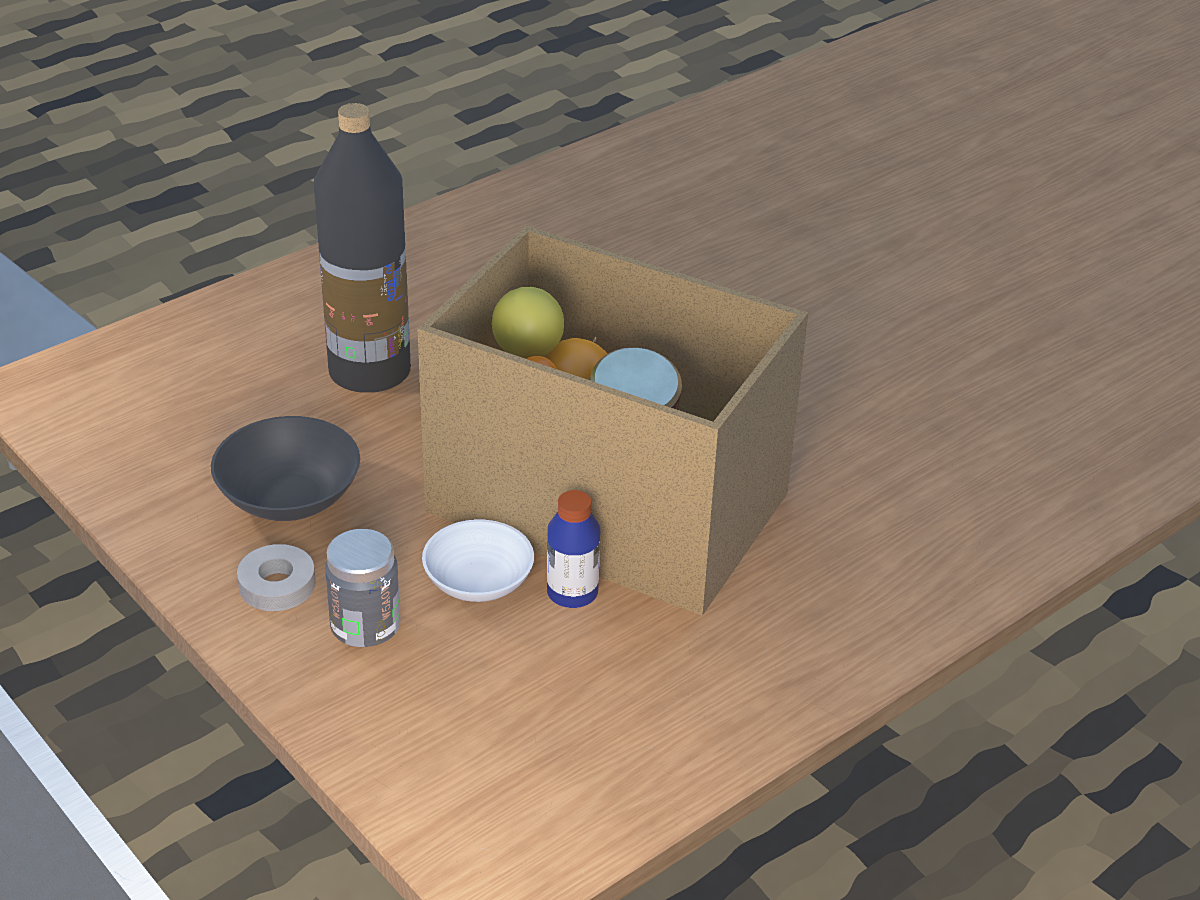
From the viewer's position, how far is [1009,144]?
2.455 metres

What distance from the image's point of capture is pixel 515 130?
14.182 feet

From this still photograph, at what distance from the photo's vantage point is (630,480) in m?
1.711

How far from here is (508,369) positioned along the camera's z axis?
5.593 ft

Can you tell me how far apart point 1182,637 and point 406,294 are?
167.3cm

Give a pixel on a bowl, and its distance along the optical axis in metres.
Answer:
(478,559), 1.812 metres

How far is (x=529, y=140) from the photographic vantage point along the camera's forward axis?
429.0 centimetres

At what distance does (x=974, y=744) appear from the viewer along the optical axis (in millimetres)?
2913

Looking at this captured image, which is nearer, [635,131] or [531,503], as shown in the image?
[531,503]

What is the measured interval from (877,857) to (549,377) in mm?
1314

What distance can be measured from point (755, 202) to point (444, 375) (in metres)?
0.710

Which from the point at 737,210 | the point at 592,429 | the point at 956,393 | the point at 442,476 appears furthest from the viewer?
the point at 737,210

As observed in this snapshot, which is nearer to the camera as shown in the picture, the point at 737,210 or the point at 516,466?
the point at 516,466

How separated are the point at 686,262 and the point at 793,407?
0.446m

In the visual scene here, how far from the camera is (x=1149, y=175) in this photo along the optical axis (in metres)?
2.404

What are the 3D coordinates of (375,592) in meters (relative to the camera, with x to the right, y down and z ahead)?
(-0.197, 0.125, 1.677)

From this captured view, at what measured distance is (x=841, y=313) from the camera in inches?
84.68

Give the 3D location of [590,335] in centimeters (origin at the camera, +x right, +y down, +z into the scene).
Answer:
(-0.9, -11.4, 189.9)
